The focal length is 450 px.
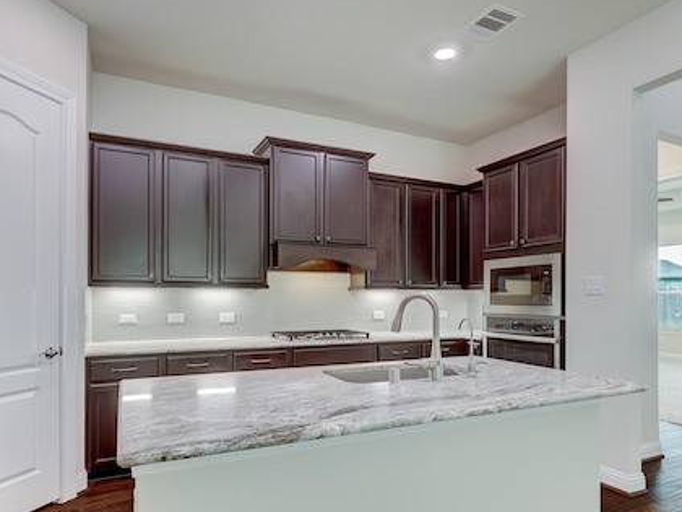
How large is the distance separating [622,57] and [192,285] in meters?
3.46

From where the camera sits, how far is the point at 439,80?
3878 millimetres

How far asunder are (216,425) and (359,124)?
405 centimetres

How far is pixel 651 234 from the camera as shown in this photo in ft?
10.7

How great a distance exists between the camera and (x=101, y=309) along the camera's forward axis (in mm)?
3508

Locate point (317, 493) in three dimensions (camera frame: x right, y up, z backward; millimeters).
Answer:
(-79, -791, -1451)

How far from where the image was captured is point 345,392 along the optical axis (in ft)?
5.48

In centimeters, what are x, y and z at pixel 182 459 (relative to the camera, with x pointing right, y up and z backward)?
(-41, -53, -113)

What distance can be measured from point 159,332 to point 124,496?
4.32 feet

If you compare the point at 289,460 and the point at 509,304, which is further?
the point at 509,304

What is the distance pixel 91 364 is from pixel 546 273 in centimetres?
333

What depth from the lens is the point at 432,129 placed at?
4.99m

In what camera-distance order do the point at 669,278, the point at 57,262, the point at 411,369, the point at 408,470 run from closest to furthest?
the point at 408,470 < the point at 411,369 < the point at 57,262 < the point at 669,278

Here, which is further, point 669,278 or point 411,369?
point 669,278

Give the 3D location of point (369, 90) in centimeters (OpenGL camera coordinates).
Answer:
(24, 143, -407)

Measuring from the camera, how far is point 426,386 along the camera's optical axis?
1788 millimetres

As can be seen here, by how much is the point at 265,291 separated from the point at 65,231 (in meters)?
1.75

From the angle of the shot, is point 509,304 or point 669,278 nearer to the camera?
point 509,304

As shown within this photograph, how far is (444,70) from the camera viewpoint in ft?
12.2

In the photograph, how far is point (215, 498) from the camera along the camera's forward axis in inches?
50.7

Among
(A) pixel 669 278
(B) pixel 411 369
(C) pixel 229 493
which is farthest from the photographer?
(A) pixel 669 278

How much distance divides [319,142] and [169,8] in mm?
1916

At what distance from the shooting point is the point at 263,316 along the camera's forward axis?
13.5ft
